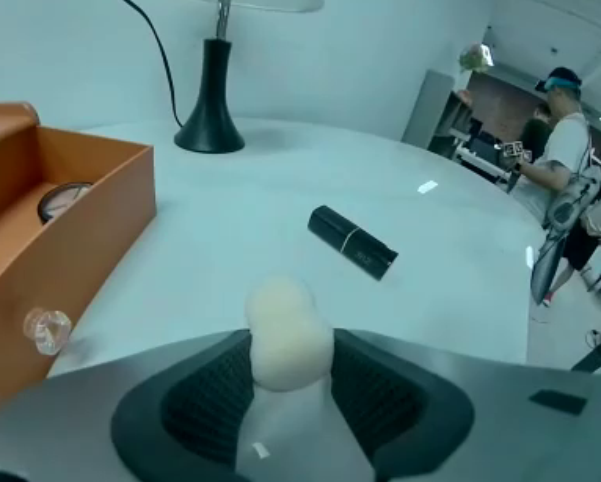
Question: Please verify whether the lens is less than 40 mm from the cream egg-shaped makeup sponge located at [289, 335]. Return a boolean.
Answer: False

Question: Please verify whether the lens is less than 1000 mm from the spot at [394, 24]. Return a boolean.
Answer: True

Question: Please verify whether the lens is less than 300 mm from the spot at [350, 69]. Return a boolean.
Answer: False

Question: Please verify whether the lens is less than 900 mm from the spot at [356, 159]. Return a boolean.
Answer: True

